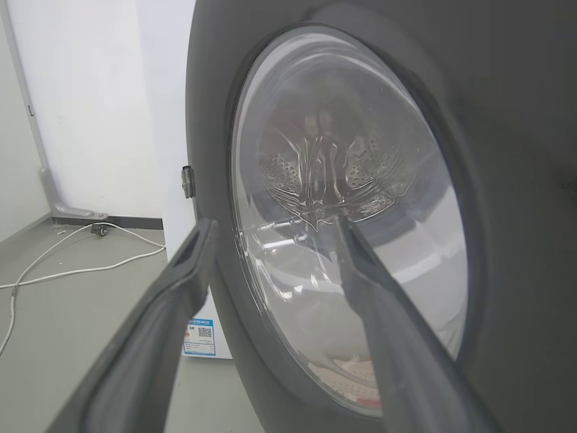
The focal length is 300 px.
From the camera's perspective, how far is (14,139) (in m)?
0.907

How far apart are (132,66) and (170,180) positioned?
2.200 feet

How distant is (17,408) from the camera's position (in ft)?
1.799

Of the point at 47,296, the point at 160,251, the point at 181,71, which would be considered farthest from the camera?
the point at 160,251

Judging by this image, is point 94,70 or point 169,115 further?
point 94,70

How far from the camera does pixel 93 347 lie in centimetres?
67.2

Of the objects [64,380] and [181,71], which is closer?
[181,71]

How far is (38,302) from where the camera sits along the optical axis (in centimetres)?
79.8

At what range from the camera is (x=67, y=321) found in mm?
748

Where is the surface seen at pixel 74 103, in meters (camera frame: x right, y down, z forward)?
(-0.723, -0.381, 0.948)

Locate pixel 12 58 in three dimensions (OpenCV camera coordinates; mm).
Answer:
(-876, -502, 858)

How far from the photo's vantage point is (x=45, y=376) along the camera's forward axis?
61.4 centimetres

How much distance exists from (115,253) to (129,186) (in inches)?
9.95

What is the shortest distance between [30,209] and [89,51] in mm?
590

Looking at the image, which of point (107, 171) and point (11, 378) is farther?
point (107, 171)

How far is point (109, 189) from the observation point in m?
1.097

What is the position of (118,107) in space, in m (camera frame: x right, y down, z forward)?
(-0.567, -0.363, 0.951)

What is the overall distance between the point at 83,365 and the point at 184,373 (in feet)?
0.751

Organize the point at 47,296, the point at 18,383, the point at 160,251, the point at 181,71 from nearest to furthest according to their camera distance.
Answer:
1. the point at 181,71
2. the point at 18,383
3. the point at 47,296
4. the point at 160,251

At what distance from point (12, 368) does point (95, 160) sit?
27.33 inches

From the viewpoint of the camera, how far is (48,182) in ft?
3.476

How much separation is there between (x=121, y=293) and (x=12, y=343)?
10.33 inches

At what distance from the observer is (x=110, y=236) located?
1116 mm
